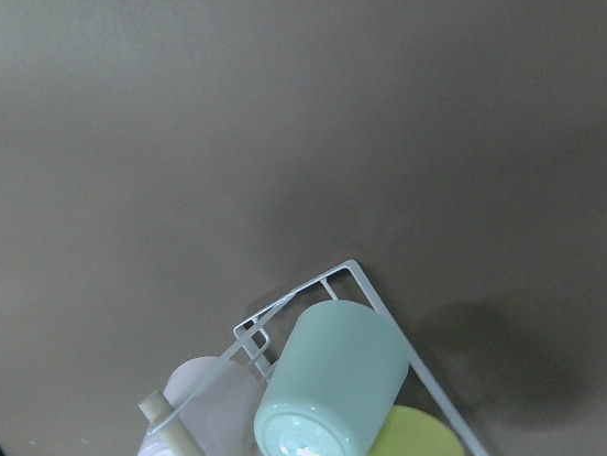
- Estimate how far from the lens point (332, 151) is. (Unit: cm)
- 37 centimetres.
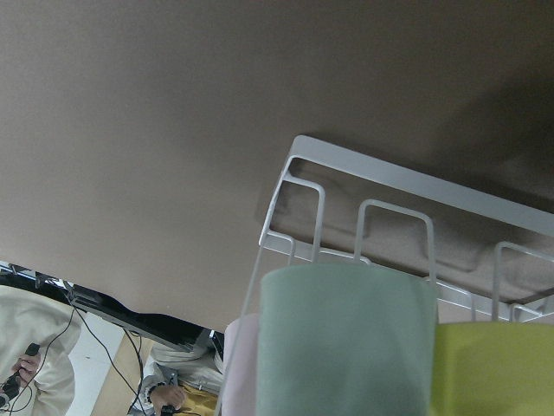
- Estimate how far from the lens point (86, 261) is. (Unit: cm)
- 55 centimetres.
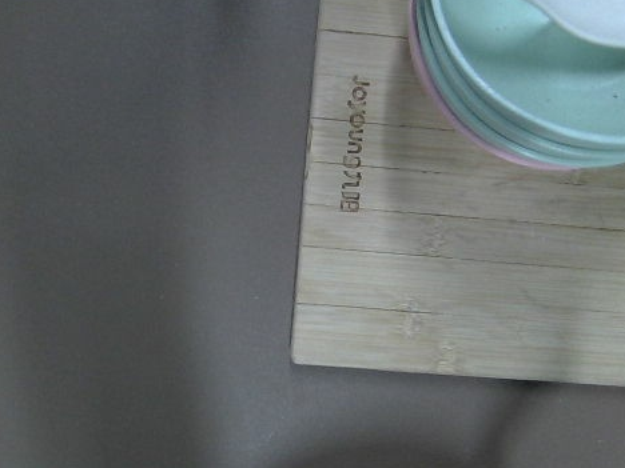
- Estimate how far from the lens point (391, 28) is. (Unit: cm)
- 32 centimetres.
